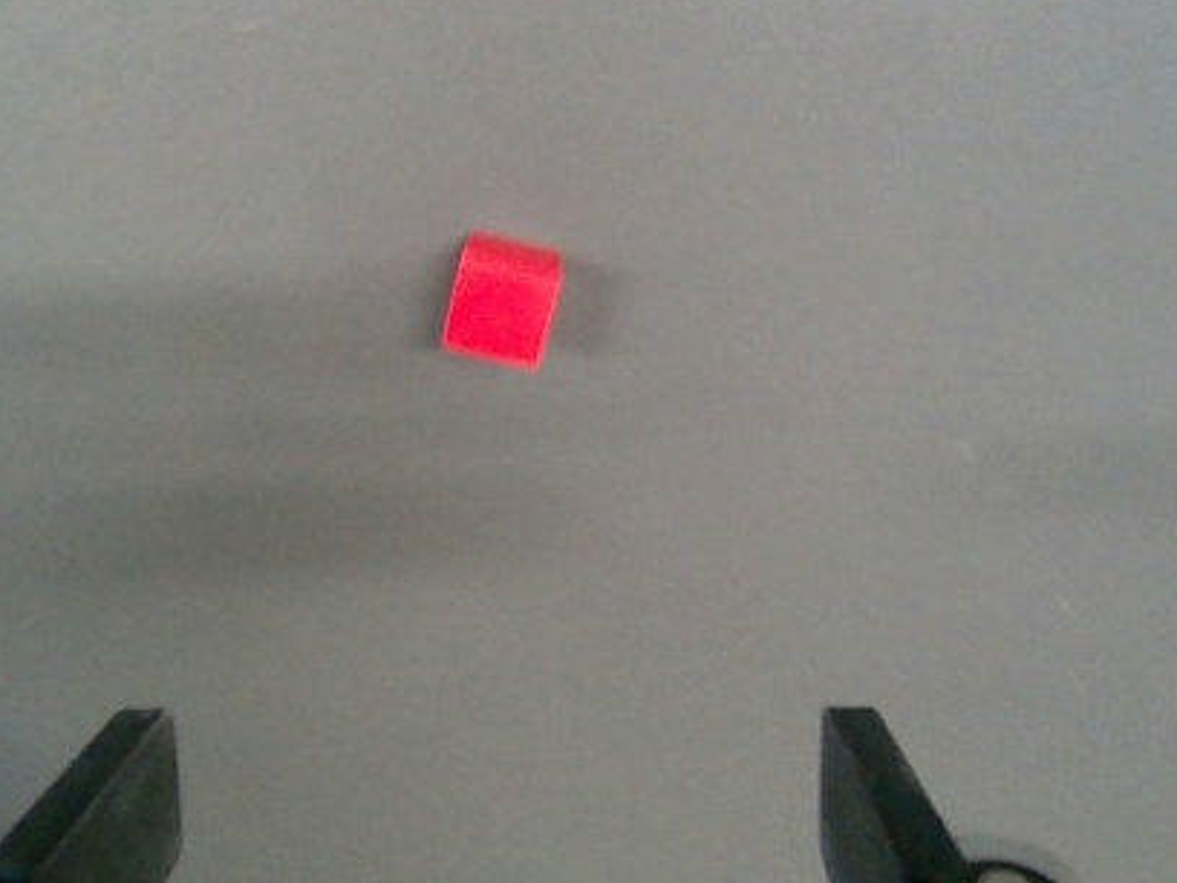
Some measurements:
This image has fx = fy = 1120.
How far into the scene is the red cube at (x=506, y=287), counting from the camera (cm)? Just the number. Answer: 39.1
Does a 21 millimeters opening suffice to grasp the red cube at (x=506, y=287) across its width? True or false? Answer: False.
